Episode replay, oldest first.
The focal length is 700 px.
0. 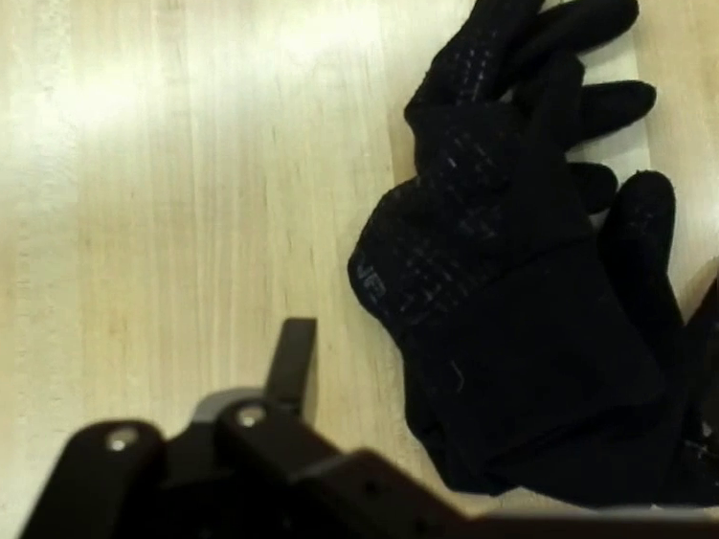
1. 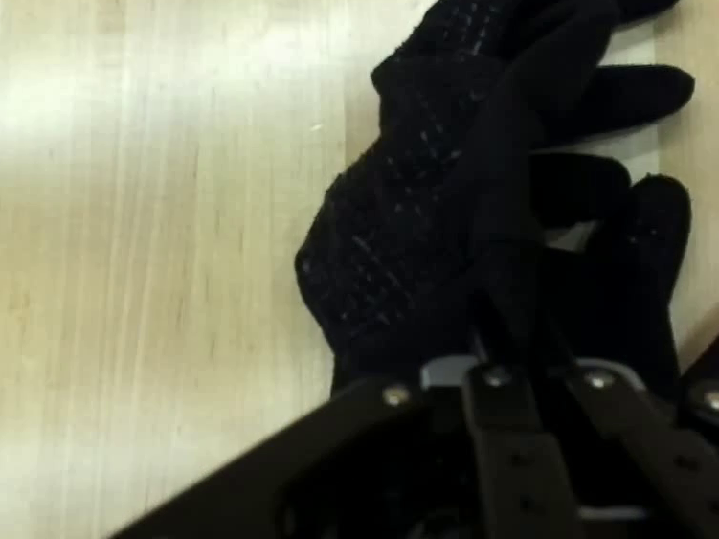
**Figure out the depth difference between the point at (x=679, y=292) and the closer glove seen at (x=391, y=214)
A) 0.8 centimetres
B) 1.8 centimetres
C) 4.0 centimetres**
C

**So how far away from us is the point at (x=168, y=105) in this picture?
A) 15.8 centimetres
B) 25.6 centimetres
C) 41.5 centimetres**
B

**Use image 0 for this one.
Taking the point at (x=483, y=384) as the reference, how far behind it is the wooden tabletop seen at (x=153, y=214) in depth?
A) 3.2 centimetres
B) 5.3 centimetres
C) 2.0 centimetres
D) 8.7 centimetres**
B

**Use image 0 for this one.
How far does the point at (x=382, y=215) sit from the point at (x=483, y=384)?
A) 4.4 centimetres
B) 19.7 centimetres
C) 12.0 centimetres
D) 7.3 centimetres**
D

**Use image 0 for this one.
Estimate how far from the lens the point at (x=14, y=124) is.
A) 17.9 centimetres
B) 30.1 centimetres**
B

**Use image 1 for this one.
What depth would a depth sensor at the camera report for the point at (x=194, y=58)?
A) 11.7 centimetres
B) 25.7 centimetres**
B

